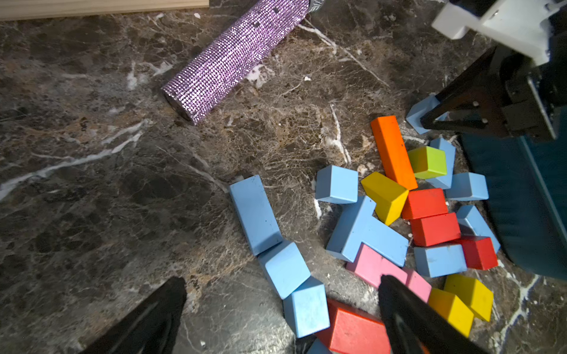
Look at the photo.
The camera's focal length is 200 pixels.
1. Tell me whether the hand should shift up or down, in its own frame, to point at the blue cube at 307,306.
Down
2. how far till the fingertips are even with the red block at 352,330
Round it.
~3 cm
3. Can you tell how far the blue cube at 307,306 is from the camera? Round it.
~15 cm
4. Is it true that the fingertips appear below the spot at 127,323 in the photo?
No
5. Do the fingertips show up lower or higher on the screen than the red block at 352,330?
Higher
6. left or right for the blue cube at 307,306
Right
